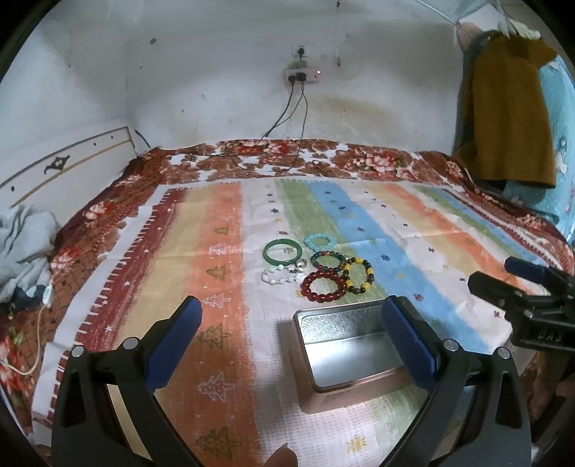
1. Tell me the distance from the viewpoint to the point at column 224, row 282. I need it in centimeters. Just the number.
34.0
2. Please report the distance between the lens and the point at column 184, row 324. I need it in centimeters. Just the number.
8.8
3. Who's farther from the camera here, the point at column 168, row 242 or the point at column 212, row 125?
point at column 212, row 125
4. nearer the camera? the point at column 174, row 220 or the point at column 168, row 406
point at column 168, row 406
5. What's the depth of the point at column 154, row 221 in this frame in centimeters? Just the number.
49.3
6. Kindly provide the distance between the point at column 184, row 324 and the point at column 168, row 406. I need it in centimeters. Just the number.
17.7
